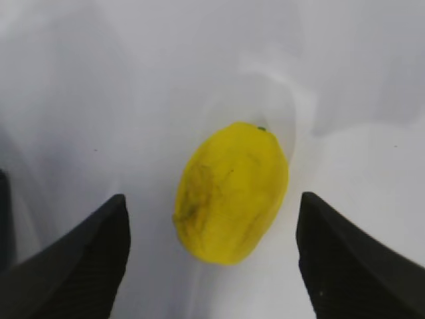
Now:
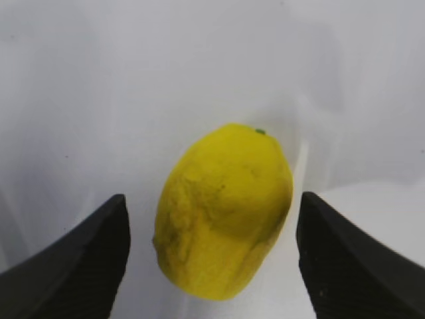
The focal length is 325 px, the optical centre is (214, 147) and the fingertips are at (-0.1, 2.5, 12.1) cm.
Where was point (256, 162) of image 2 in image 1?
[258, 152]
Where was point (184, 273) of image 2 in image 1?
[199, 240]
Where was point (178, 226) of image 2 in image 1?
[195, 202]
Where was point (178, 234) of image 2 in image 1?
[195, 209]
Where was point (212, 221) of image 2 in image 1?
[223, 198]
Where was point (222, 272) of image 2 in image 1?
[231, 239]
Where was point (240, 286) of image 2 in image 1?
[246, 252]
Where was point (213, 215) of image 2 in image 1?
[224, 193]
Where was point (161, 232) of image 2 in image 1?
[179, 209]
